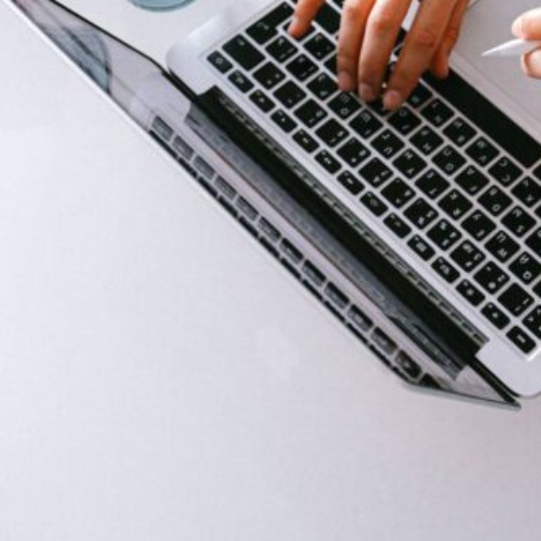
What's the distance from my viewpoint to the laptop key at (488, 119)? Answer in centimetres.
97.9

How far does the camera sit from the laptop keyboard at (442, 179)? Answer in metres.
0.955

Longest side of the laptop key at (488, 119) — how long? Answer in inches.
3.2

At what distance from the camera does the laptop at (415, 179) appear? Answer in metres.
0.955

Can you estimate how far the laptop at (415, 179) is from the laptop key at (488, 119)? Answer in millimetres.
59

